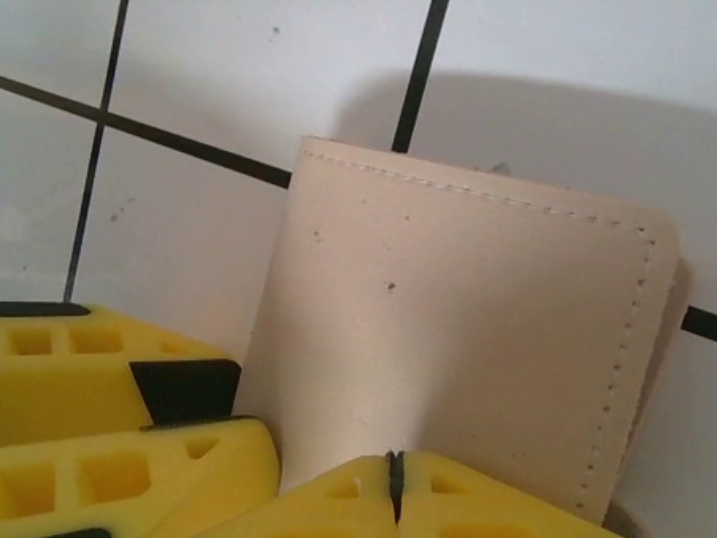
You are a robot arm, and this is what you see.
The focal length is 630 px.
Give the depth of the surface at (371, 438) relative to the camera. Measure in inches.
4.1
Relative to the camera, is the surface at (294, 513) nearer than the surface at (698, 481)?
Yes.
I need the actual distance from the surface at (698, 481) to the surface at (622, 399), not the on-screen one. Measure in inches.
1.2
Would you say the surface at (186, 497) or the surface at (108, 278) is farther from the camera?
surface at (108, 278)
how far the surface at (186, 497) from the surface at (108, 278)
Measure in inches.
4.0
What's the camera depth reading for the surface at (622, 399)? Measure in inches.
3.1
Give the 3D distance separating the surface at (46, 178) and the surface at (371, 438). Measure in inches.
5.8
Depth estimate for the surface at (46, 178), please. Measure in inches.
7.8
